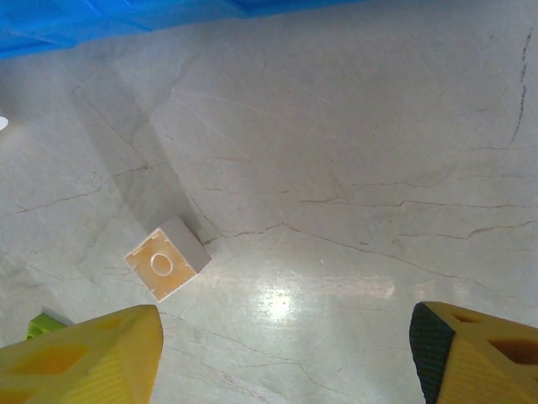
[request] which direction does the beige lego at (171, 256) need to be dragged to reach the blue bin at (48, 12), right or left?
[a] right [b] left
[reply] [b] left
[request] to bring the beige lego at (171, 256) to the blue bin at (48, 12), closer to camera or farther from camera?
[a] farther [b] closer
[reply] [b] closer
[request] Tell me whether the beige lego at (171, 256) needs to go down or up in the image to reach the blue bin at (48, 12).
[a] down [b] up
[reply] [b] up
